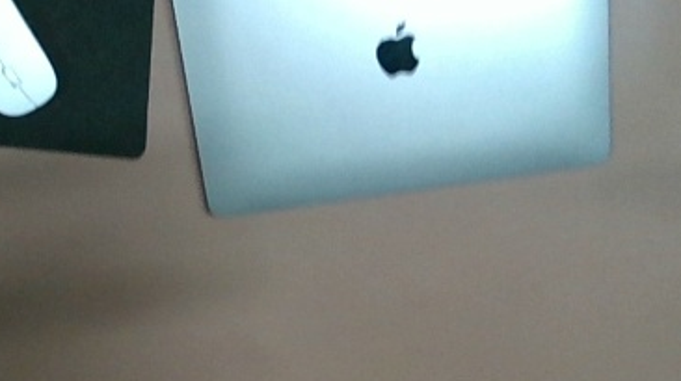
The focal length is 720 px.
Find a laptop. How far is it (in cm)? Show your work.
Pixel: (404, 39)
Edges: (184, 77), (606, 8)
Size in pixels = sqrt((606 - 184)^2 + (77 - 8)^2) = 428 px
Physical size ≈ 30.2 cm
Distance = focal length * physical size / size in pixels = 720 * 30.2 / 428 = 50.8 cm
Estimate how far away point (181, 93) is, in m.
0.527
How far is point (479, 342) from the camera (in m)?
0.578
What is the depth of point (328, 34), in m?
0.509
